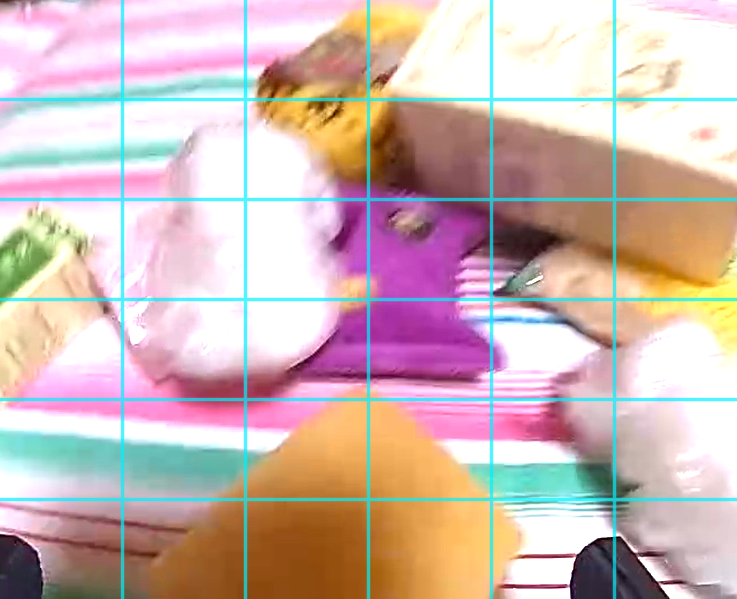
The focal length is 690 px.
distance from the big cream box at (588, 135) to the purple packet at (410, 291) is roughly 60 millimeters
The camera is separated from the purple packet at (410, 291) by 177 millimeters.
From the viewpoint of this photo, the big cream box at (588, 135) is 154 millimeters away.
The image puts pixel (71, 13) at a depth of 384 millimeters.
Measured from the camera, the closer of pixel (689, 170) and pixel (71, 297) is pixel (689, 170).
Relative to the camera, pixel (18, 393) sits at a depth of 198 millimeters.
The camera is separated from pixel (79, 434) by 187 millimeters.
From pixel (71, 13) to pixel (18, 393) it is 295 millimeters.
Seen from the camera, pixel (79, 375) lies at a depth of 201 millimeters.
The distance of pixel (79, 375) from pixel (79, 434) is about 22 millimeters.
